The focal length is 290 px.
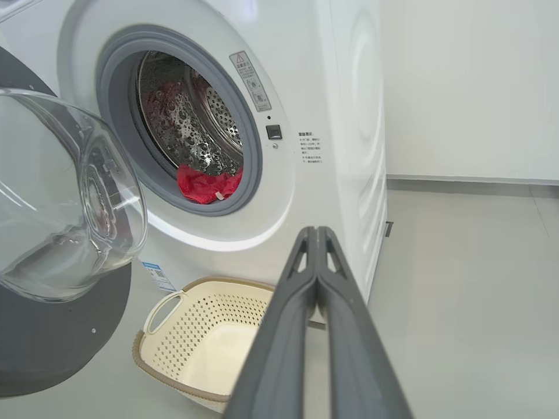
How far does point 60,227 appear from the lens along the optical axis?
35.1 centimetres

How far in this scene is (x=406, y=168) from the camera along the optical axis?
3.036ft

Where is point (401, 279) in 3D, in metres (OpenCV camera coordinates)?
(0.310, 0.177, 0.692)

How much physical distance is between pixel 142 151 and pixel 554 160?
3.450 ft

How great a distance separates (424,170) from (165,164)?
0.763 meters

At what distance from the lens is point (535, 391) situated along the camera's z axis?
0.411 m

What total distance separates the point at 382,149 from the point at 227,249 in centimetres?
45.5

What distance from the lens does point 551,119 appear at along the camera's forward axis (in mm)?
687

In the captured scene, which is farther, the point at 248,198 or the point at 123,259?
the point at 248,198

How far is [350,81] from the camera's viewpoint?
424 mm

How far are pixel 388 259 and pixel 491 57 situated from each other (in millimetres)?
571

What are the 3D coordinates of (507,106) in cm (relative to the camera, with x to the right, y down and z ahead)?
(60.4, -27.7, 71.6)

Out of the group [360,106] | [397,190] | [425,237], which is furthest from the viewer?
[397,190]

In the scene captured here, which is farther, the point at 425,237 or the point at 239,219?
the point at 425,237

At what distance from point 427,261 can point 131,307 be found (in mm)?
835

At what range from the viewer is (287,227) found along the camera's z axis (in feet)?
1.609

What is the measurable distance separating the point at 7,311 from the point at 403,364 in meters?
0.593

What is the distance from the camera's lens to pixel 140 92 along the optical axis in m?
0.600

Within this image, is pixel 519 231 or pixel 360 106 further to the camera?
pixel 519 231

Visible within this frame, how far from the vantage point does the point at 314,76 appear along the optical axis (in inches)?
13.49

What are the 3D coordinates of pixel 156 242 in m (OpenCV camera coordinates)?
(-0.282, 0.078, 0.682)

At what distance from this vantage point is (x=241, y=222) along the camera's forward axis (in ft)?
1.818

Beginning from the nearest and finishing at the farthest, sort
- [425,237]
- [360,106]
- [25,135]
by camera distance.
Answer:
[25,135], [360,106], [425,237]
